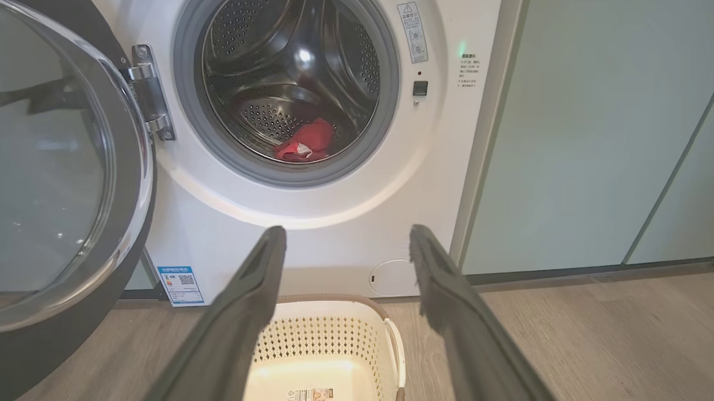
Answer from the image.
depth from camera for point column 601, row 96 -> That's 515 mm.
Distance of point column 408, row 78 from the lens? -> 484 mm or so.
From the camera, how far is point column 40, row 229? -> 320 mm, roughly.
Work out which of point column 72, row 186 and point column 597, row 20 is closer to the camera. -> Point column 72, row 186 sits closer.
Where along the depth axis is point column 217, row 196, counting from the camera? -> I'd say 569 mm.
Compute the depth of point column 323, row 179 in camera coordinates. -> That's 572 mm.
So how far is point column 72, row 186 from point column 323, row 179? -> The distance is about 345 mm.
